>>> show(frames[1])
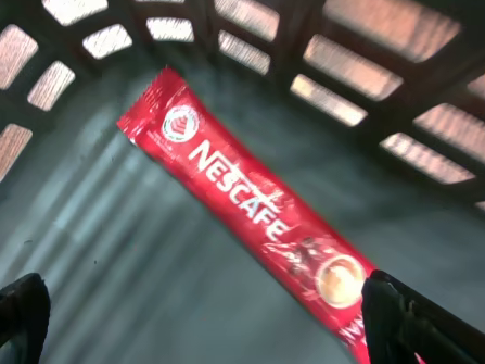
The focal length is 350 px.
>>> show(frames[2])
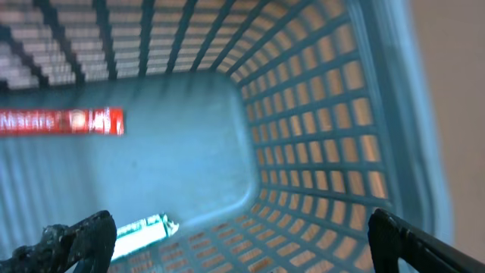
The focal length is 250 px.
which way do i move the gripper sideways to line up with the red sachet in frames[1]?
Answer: right
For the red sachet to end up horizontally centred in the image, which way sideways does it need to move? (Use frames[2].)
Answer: right
